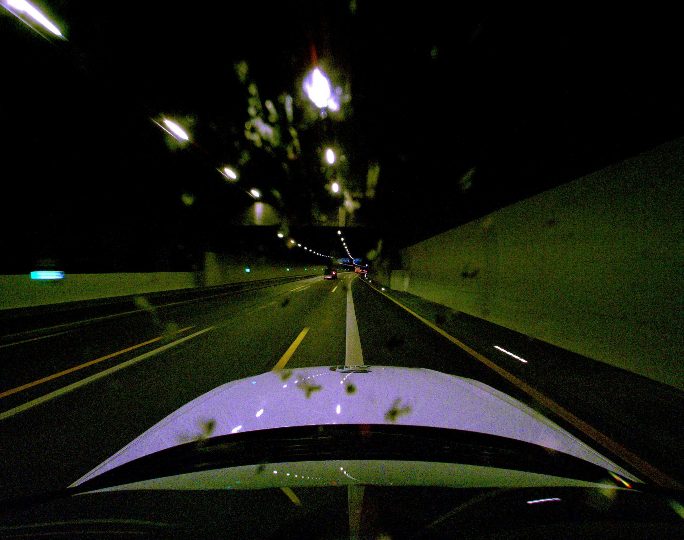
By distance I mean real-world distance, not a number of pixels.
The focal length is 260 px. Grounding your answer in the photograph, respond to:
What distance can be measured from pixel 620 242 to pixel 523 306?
2.41m

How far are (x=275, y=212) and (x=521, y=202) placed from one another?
18.6 meters

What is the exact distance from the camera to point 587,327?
431cm

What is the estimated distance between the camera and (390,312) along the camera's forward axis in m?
8.98

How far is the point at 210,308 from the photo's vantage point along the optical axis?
410 inches

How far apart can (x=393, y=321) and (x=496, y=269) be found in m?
3.21

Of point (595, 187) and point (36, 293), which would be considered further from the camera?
point (36, 293)

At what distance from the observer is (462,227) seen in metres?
8.82

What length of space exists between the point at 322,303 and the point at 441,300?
5173mm

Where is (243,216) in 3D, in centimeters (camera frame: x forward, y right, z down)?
(2129, -857, -429)

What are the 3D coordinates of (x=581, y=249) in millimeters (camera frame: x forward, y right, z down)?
(4518, 4147, -340)

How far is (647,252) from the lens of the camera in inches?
139

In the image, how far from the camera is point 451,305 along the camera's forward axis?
9.78 metres

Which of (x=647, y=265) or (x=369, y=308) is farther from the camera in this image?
(x=369, y=308)

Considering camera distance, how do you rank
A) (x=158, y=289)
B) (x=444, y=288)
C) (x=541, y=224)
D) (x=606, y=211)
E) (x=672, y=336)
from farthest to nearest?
1. (x=158, y=289)
2. (x=444, y=288)
3. (x=541, y=224)
4. (x=606, y=211)
5. (x=672, y=336)

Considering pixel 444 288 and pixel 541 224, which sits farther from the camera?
pixel 444 288

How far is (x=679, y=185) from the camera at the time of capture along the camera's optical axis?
3.10 m

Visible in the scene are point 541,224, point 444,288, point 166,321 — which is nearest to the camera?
point 541,224

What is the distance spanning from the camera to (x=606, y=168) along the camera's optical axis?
151 inches

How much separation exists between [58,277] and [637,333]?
18.4 meters

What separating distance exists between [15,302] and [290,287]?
1484cm

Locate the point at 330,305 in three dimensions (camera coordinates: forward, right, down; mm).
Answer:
(11072, -720, 1571)

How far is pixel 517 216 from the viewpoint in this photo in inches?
236
